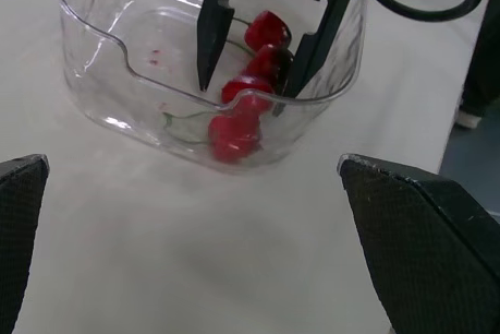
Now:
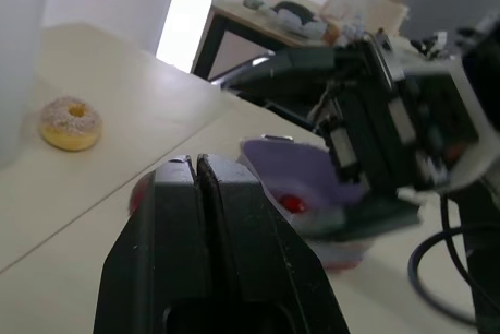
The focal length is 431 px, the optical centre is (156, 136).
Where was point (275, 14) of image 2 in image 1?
out of view
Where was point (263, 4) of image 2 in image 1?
out of view
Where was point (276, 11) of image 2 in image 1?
out of view
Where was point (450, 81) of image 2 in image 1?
out of view
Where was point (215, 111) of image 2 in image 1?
out of view
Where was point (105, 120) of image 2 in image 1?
out of view
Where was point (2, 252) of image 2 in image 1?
out of view
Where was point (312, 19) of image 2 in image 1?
out of view
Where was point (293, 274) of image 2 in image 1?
on the gripper
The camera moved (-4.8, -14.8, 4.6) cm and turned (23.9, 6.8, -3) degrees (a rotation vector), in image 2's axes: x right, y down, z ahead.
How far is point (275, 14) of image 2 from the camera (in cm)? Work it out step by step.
In image 1: out of view, so can't triangulate
Depth ≈ 146.9 cm
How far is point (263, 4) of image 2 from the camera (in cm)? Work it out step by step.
In image 1: out of view, so can't triangulate
Depth ≈ 153.8 cm
